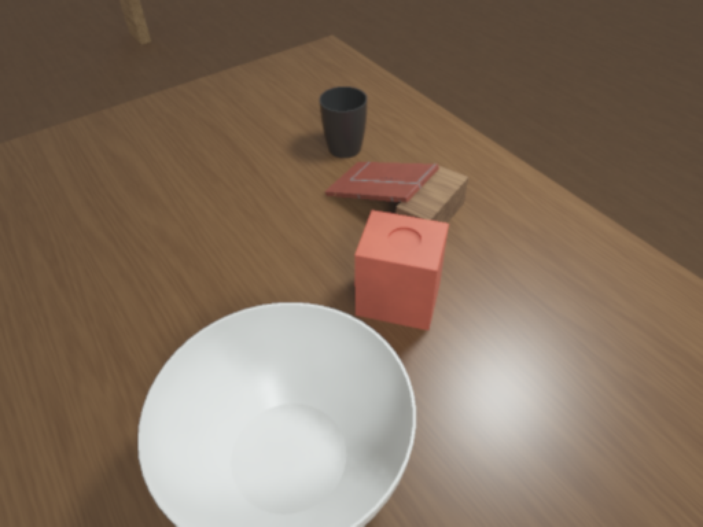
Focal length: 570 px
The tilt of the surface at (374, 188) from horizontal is 22°.
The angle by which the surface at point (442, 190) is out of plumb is 90°.
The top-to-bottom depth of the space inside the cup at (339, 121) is 62 mm.
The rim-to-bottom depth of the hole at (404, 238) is 3 mm.
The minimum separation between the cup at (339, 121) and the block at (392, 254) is 178 mm.
